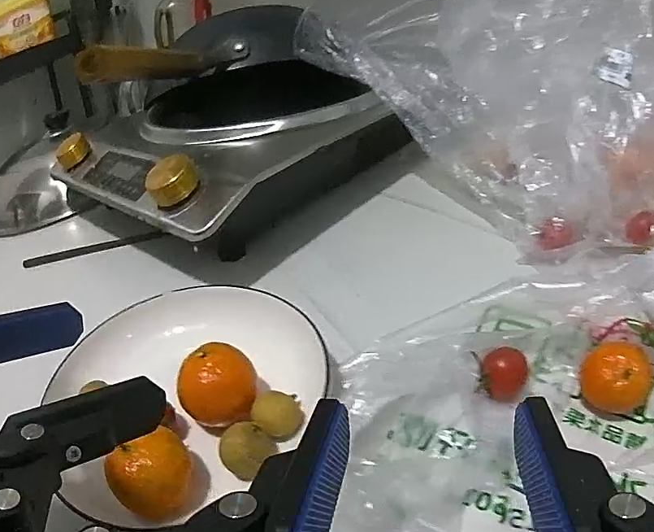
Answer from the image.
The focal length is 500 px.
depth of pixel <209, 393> roughly 9.5 inches
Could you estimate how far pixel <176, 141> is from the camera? roughly 17.6 inches
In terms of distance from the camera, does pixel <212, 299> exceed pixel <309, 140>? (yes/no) no
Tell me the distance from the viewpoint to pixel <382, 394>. roughly 9.8 inches
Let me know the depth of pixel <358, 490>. roughly 8.8 inches
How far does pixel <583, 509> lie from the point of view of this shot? roughly 2.7 inches
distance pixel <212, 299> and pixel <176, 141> roughly 7.6 inches
